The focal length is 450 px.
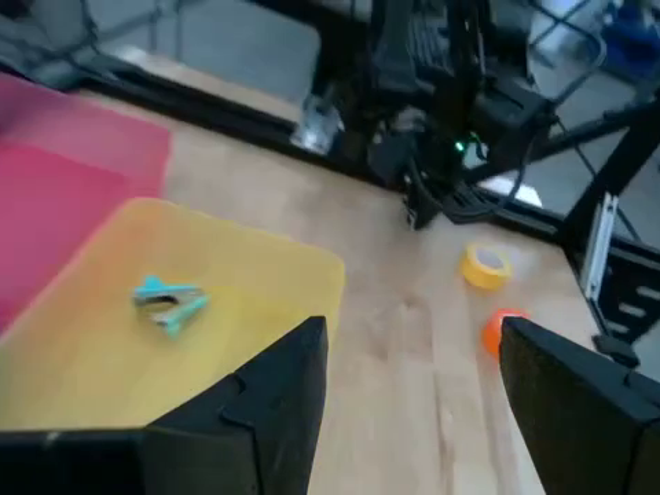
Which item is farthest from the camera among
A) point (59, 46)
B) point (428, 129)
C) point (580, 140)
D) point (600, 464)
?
point (59, 46)

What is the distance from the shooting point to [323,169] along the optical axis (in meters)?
0.630

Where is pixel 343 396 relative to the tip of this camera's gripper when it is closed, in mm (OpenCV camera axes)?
(-9, 101, 254)

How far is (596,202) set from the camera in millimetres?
604

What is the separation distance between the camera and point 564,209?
2.283 feet

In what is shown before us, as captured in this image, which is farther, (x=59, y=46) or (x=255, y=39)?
(x=255, y=39)

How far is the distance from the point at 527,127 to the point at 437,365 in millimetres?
239

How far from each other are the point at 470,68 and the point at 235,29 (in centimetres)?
334.8

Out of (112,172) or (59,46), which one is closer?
(112,172)

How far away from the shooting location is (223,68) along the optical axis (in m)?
2.792

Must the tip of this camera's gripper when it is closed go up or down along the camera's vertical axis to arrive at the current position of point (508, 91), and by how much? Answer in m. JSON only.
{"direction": "up", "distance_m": 0.166}

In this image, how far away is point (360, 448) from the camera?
0.331 m

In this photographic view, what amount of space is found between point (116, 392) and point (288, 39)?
3.462m

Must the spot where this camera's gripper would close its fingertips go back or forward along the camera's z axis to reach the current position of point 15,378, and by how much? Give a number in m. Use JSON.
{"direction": "forward", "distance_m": 0.169}

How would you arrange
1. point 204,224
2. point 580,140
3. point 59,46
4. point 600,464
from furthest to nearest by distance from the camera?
point 59,46
point 580,140
point 204,224
point 600,464

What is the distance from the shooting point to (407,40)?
1.816 ft

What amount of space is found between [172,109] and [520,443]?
576mm

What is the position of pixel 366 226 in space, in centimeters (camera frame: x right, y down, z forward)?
(4.7, -2.6, 55.5)

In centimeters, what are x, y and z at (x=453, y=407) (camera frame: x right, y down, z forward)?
(10.8, 14.0, 38.0)

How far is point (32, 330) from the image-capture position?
28.2 centimetres

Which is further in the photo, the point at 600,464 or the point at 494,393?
the point at 494,393

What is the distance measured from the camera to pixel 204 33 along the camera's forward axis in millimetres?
3137

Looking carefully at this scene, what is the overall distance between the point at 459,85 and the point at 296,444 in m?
0.424

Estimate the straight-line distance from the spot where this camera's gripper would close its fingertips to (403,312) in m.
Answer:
0.355

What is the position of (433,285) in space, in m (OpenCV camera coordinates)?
(0.120, 0.043, 0.502)

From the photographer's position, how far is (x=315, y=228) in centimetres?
52.3

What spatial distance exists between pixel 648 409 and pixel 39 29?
269.0 centimetres
